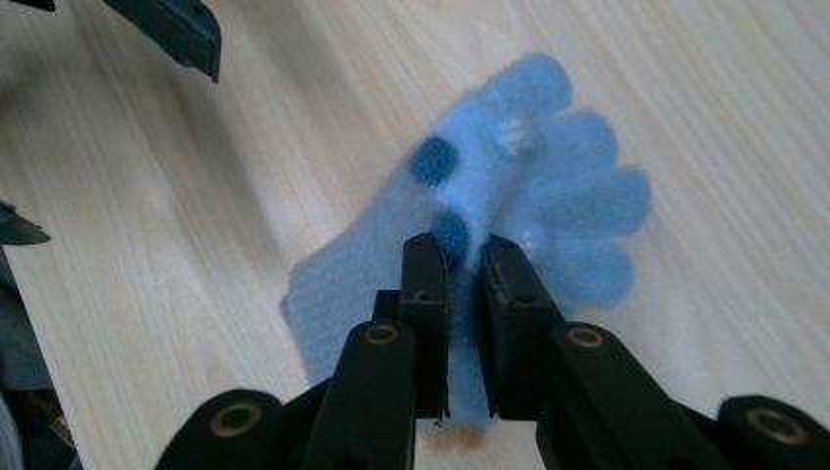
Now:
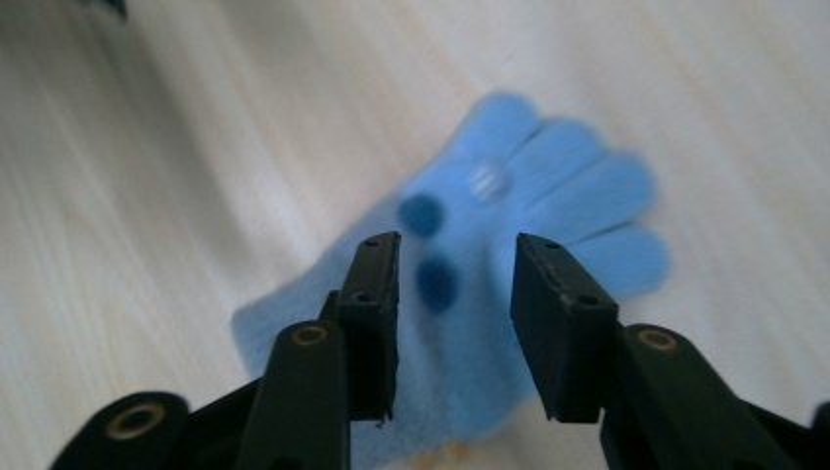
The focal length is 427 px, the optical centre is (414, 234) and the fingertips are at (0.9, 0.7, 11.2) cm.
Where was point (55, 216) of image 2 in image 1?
[134, 214]
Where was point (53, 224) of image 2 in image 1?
[132, 222]
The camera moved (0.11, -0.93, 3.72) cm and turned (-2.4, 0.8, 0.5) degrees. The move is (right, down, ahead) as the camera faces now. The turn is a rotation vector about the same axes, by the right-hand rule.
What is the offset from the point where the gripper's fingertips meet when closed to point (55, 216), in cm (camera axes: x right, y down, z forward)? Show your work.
In image 1: (134, 214)
Lens distortion: small
With the camera's turn undone = (134, 214) rotated by (2.4, -0.8, -0.5) degrees = (124, 198)
Shift in x = 124 − 55 = 69 px
Pixels from centre = 124 − 414 = -290 px
Depth = (focal length × move right − pixels from centre × move ahead) / shift = (427 × 0.11 − (-290) × 3.72) / 69 = (46.97 − (-1078.8)) / 69 = 1125.77 / 69 = 16.3 cm
Right of the camera = (x − centre x) × depth / focal length = (55 − 414) × 16.3 / 427 = -13.7 cm
Down from the camera = (y − centre y) × depth / focal length = (216 − 234) × 16.3 / 427 = -0.7 cm
Offset = (right, down, depth) − fingertips = (-13.7, -0.7, 16.3) − (0.9, 0.7, 11.2) = (-14.6, -1.4, 5.1) cm
Between the fingers? no
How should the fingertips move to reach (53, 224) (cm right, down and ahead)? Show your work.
In image 1: (132, 222)
Lens distortion: small
With the camera's turn undone = (132, 222) rotated by (2.4, -0.8, -0.5) degrees = (123, 206)
Shift in x = 123 − 53 = 70 px
Pixels from centre = 123 − 414 = -291 px
Depth = (focal length × move right − pixels from centre × move ahead) / shift = (427 × 0.11 − (-291) × 3.72) / 70 = (46.97 − (-1082.52)) / 70 = 1129.49 / 70 = 16.1 cm
Right of the camera = (x − centre x) × depth / focal length = (53 − 414) × 16.1 / 427 = -13.6 cm
Down from the camera = (y − centre y) × depth / focal length = (224 − 234) × 16.1 / 427 = -0.4 cm
Offset = (right, down, depth) − fingertips = (-13.6, -0.4, 16.1) − (0.9, 0.7, 11.2) = (-14.5, -1.1, 4.9) cm
Between the fingers? no
